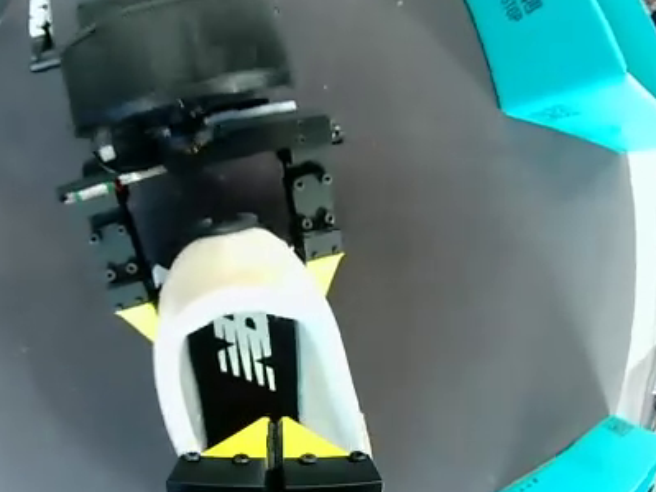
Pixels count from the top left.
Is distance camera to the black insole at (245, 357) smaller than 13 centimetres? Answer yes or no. No.
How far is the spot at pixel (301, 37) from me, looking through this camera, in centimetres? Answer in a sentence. The estimated depth of the spot at pixel (301, 37) from the camera is 22.7 centimetres.
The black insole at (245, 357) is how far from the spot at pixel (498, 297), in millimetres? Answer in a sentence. The distance of the spot at pixel (498, 297) from the black insole at (245, 357) is about 224 millimetres.
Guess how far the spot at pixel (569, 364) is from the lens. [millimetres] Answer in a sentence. From the lens, the spot at pixel (569, 364) is about 324 millimetres away.
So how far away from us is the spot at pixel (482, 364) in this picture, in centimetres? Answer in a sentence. The camera sees the spot at pixel (482, 364) at a depth of 27.6 centimetres.
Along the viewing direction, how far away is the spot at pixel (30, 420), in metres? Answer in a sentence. The estimated depth of the spot at pixel (30, 420) from the camera is 0.161 metres.
